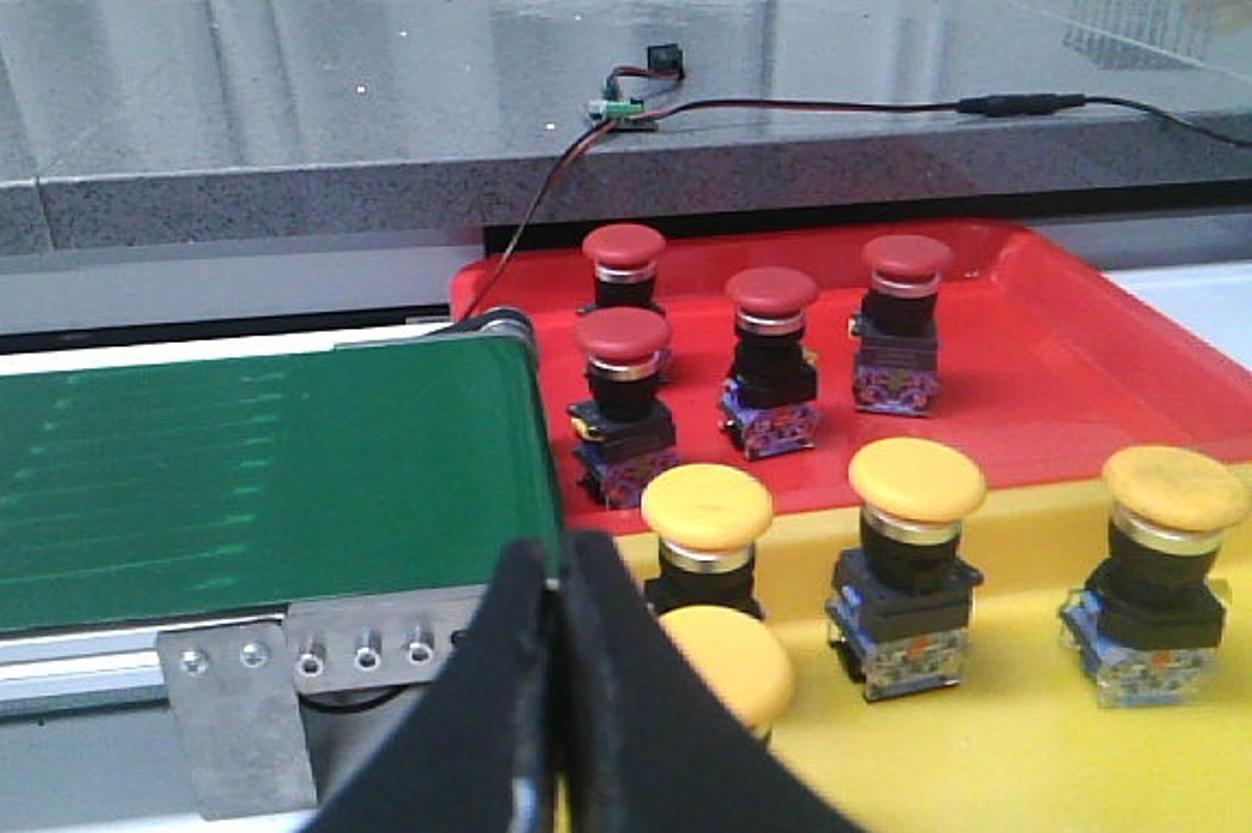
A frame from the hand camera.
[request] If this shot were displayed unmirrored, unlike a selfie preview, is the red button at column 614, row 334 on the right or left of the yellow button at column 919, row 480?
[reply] Left
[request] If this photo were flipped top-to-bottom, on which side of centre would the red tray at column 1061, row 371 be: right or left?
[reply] Right
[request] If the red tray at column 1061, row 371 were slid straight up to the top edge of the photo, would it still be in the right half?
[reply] Yes
